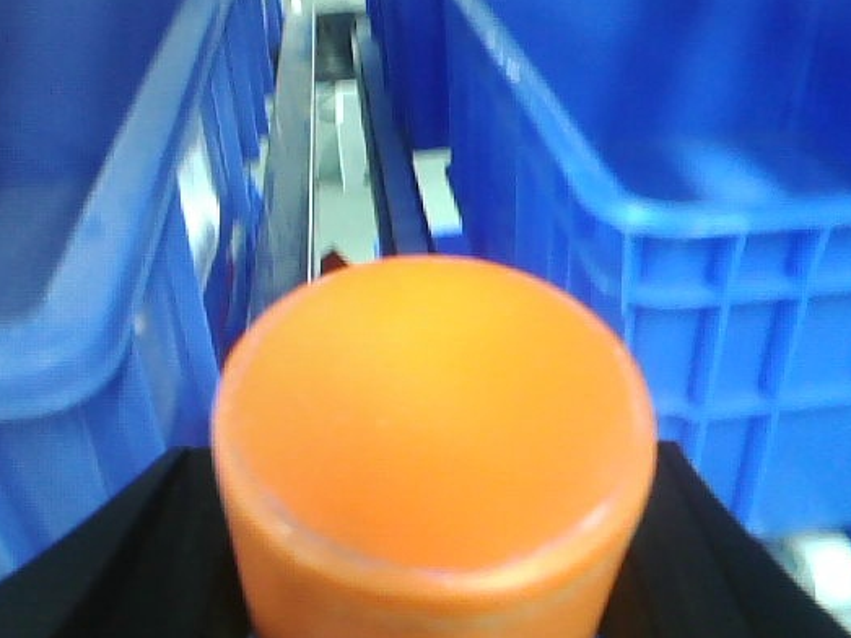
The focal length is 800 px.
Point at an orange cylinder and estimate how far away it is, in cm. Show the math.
Pixel: (432, 401)
Endpoints: (217, 474), (653, 474)
Size in the image = 653 - 217 = 436 px
Physical size ≈ 4.3 cm
Depth = focal length × physical size / size in the image = 800 × 4.3 / 436 = 7.9 cm
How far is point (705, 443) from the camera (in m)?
0.30
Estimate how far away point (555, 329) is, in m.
0.09
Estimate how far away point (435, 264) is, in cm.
10.2
